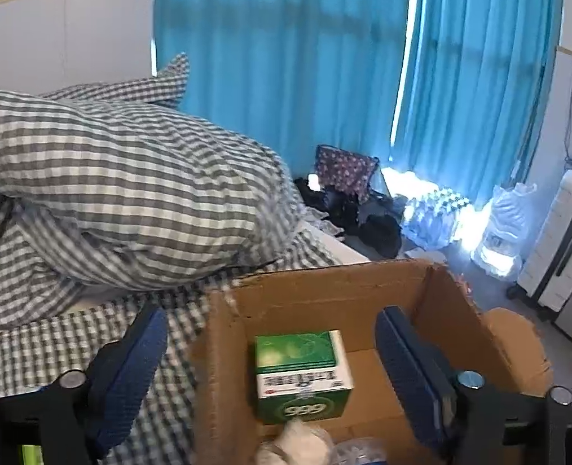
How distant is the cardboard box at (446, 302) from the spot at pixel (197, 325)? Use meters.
0.325 m

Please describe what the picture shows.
The picture shows an open cardboard box holding a few items beside checkered bedding, with black gripper parts in the foreground and curtains in the background.

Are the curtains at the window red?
No, they are blue.

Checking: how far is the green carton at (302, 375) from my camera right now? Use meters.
0.324 m

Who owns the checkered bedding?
The photo cannot tell us that.

